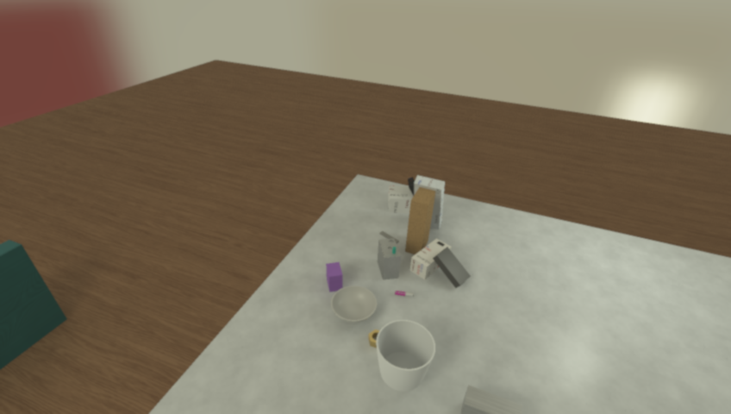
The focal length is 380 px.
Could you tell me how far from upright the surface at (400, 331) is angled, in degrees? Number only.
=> 7
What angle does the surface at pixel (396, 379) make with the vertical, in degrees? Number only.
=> 8
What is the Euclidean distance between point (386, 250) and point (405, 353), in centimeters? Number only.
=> 25.2
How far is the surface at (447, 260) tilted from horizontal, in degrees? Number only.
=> 32
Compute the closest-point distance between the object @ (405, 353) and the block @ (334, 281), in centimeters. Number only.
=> 19.5
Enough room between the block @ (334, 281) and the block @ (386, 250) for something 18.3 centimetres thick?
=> nope
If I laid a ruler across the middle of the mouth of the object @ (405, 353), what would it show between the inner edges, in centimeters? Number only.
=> 10.5
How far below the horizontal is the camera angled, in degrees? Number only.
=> 34
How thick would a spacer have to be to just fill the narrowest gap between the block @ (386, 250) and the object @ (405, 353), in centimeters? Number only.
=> 19.7
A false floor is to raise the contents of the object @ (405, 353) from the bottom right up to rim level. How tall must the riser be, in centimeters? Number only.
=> 8.3
